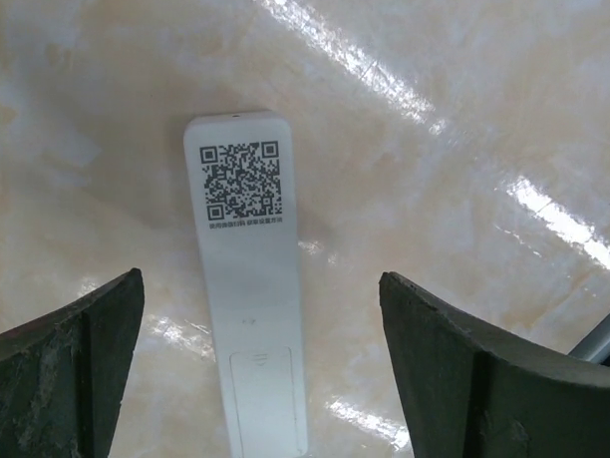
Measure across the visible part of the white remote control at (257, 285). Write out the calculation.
True size ≈ 3.4 cm
Edges: (207, 289), (299, 283)
Size in the image = √((299 − 207)² + (289 − 283)²) = 92 px
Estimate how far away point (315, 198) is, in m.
0.171
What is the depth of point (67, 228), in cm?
16.5
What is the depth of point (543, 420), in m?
0.062
